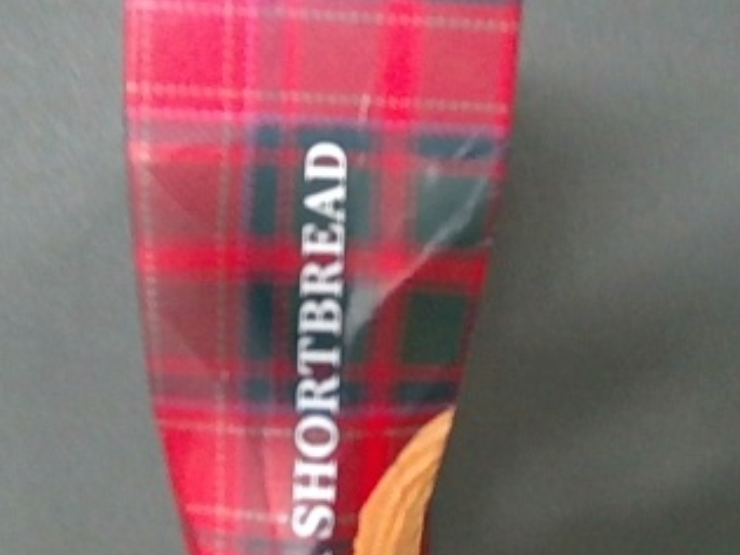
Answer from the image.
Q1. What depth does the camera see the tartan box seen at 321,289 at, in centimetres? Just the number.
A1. 9.9

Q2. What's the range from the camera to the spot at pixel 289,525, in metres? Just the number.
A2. 0.103

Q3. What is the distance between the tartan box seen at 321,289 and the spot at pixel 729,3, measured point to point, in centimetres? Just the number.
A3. 14.0

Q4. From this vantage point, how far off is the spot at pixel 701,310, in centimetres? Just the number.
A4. 20.3

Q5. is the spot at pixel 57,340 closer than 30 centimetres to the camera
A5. Yes.

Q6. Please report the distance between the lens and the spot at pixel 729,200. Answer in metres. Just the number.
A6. 0.200

